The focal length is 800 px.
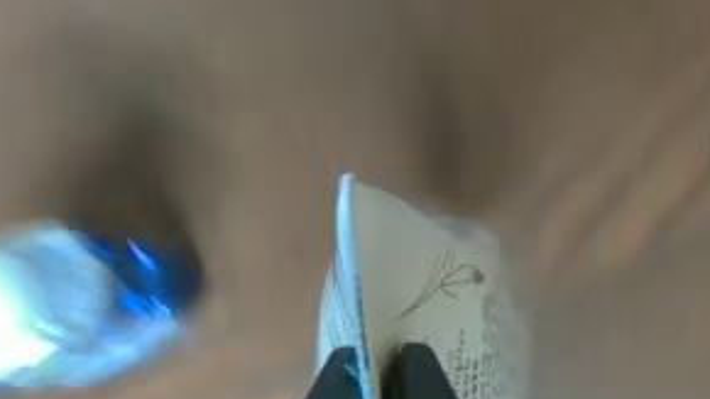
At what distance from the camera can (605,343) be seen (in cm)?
34.0

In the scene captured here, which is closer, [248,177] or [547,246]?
[547,246]

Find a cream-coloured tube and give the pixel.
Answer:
(441,331)

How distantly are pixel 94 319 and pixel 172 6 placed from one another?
180mm

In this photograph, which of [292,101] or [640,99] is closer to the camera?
[640,99]

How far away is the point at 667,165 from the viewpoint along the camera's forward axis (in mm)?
345

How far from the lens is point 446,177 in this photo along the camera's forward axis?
36.3 centimetres

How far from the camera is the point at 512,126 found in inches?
14.20

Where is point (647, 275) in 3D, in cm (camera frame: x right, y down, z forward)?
(12.5, 3.2, 34.1)

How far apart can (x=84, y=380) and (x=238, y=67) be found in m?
0.165

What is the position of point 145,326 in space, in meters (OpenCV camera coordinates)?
(-0.085, 0.051, 0.332)

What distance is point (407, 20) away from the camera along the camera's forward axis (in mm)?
377

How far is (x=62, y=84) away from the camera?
409mm

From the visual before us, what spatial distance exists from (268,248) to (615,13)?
19.5 centimetres

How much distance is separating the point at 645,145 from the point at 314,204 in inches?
5.98

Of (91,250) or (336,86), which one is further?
(336,86)

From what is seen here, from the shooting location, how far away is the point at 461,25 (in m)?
0.372

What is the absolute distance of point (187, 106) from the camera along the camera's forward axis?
39.3 centimetres
